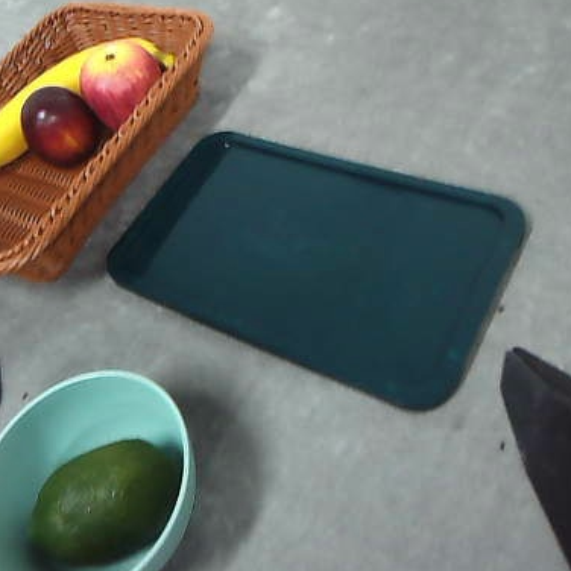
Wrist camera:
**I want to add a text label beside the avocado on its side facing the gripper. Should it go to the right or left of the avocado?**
right

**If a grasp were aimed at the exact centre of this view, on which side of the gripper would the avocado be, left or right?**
left

